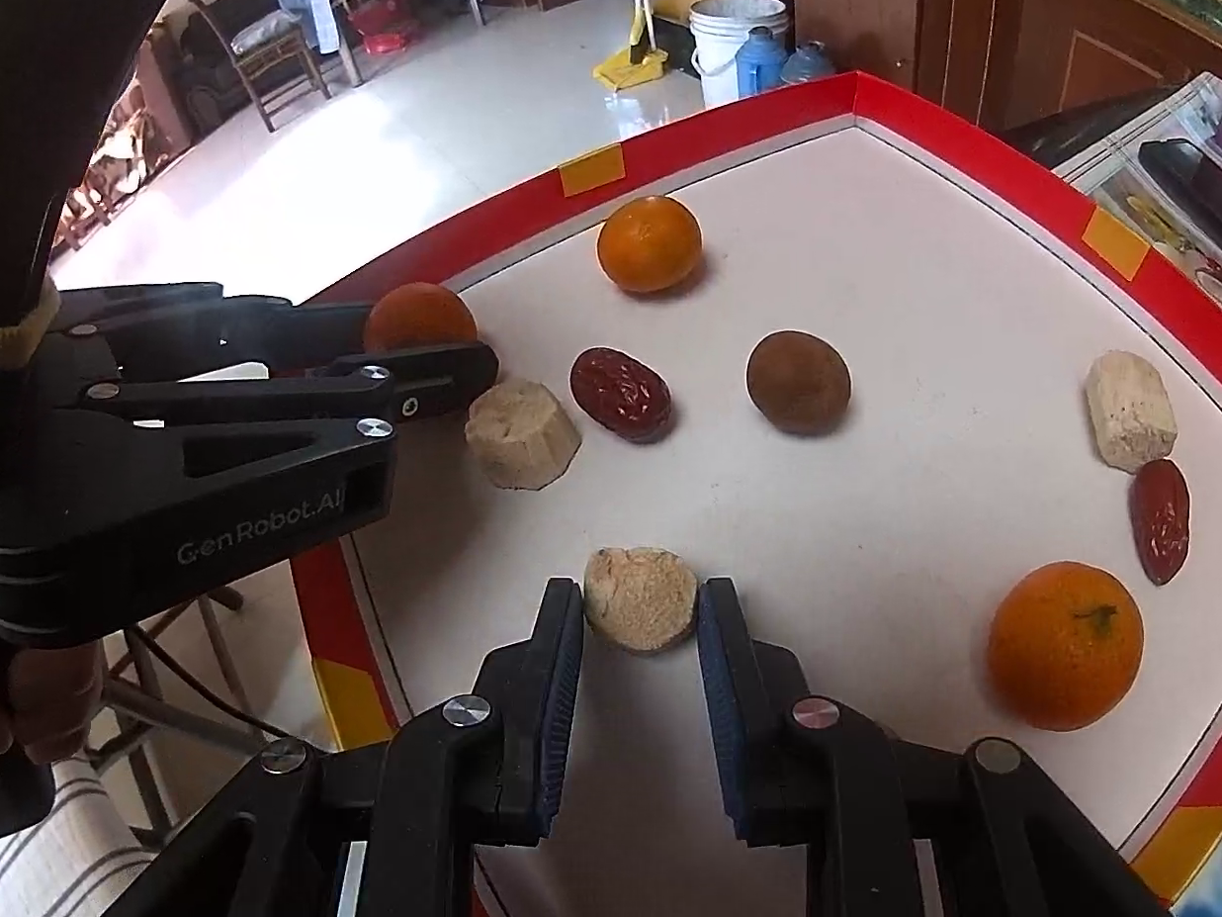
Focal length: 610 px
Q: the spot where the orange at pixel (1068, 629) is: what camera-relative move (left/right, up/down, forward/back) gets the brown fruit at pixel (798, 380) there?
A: Right by 0.041 m, then down by 0.049 m, then back by 0.051 m
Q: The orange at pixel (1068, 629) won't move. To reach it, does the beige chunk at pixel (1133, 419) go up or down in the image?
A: Down
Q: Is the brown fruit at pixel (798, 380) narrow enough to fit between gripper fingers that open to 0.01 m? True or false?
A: False
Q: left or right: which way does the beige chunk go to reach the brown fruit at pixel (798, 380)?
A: Left
